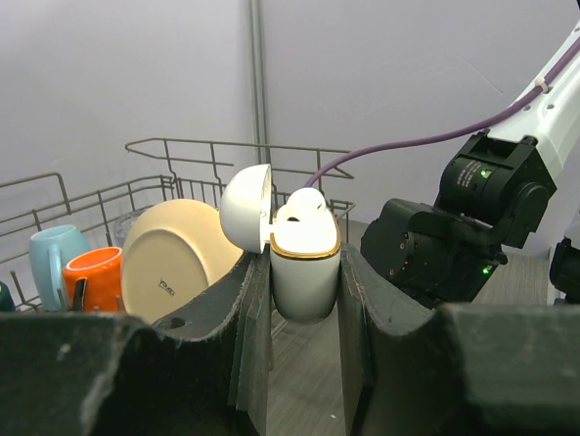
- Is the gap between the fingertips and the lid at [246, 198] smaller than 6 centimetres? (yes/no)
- Yes.
